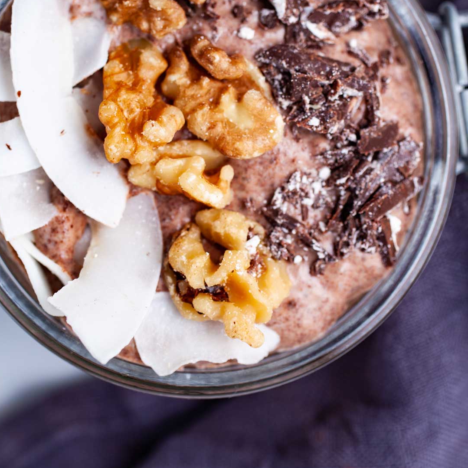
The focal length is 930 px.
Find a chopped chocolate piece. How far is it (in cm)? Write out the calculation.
Position in the image: (316, 87)
Edge pixels: (255, 56), (375, 116)
Size in pixels = sqrt((375 - 255)^2 + (116 - 56)^2) = 134 px
Real size ≈ 2.5 cm
Depth = focal length * real size / size in pixels = 930 * 2.5 / 134 = 17.4 cm
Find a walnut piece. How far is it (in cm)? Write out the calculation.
Position in the image: (227, 278)
Edge pixels: (189, 224), (263, 341)
Size in pixels = sqrt((263 - 189)^2 + (341 - 224)^2) = 138 px
Real size ≈ 2.5 cm
Depth = focal length * real size / size in pixels = 930 * 2.5 / 138 = 16.8 cm
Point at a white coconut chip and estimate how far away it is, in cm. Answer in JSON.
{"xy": [60, 106], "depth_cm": 17.4}
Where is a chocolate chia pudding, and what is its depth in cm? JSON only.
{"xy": [273, 145], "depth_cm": 17.1}
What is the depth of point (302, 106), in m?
0.175
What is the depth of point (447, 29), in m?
0.229
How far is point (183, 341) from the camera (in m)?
0.179
